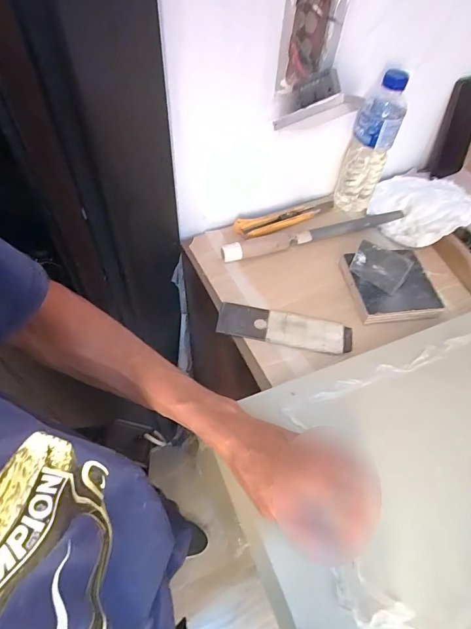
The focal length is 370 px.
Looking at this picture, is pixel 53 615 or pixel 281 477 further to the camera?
pixel 281 477

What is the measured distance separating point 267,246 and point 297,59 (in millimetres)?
256

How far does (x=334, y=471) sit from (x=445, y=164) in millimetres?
692

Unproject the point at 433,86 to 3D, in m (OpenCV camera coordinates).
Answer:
(0.355, -0.409, 0.673)

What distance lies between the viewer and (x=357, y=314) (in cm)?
53.5

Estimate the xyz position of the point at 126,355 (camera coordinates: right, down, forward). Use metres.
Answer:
(-0.107, 0.040, 0.368)

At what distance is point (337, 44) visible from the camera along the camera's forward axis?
19.79 inches

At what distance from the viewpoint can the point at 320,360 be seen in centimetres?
49.1

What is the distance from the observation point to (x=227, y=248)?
0.573 meters

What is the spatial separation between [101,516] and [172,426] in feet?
3.437

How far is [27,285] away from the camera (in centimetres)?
29.3

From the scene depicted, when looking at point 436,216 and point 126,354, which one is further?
point 436,216

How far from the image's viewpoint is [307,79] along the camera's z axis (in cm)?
48.3

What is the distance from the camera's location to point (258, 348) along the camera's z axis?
501 mm

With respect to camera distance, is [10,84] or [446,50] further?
[446,50]

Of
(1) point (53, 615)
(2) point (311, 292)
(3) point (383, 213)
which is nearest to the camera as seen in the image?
(1) point (53, 615)

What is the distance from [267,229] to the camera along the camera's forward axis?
64.1cm

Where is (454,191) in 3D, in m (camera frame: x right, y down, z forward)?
(0.387, -0.217, 0.663)

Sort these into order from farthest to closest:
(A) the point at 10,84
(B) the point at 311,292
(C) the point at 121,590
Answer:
(B) the point at 311,292, (A) the point at 10,84, (C) the point at 121,590

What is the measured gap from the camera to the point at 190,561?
3.976ft

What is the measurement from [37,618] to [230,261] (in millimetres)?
466

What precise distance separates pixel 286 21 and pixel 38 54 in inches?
14.24

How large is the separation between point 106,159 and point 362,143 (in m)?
0.398
